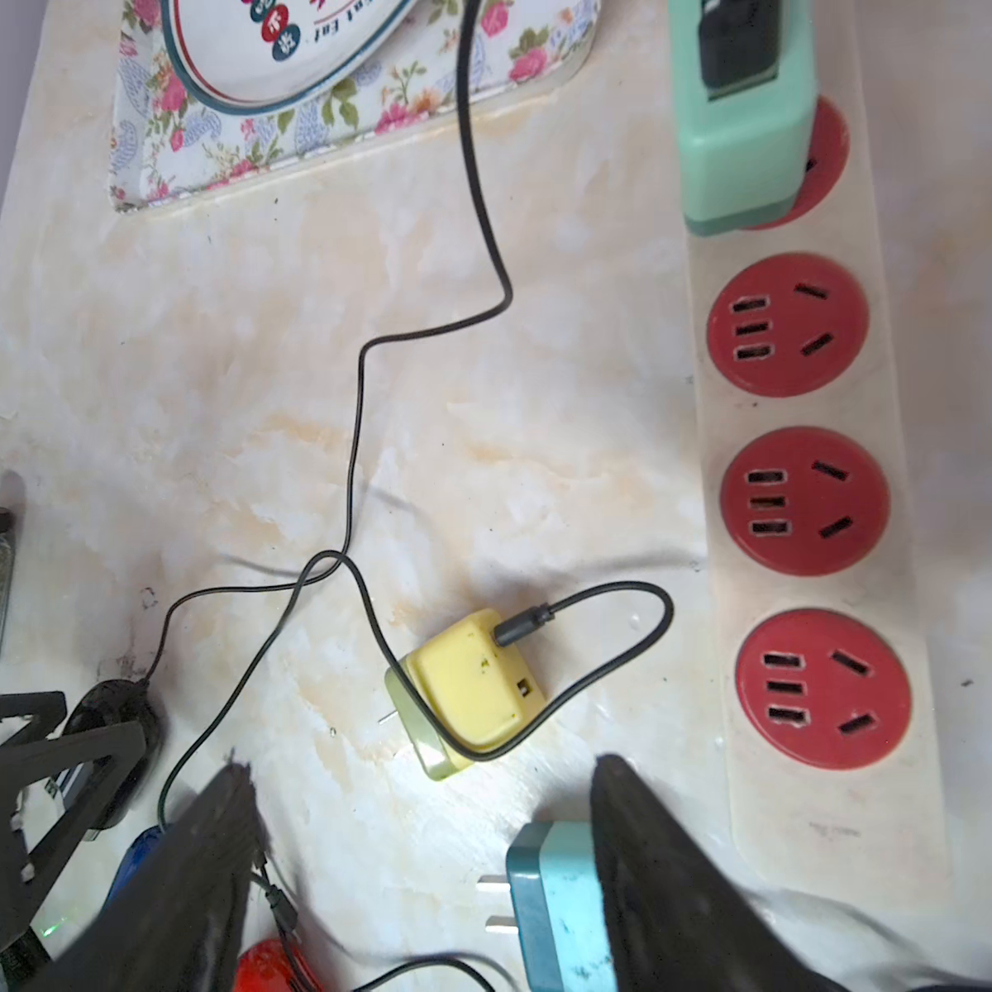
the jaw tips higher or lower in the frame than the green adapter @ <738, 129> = lower
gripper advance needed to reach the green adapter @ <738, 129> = 7.1 cm
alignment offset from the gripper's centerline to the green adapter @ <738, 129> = right by 6.5 cm, up by 9.7 cm
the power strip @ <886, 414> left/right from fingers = right by 11.8 cm
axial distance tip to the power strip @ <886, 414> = 7.2 cm
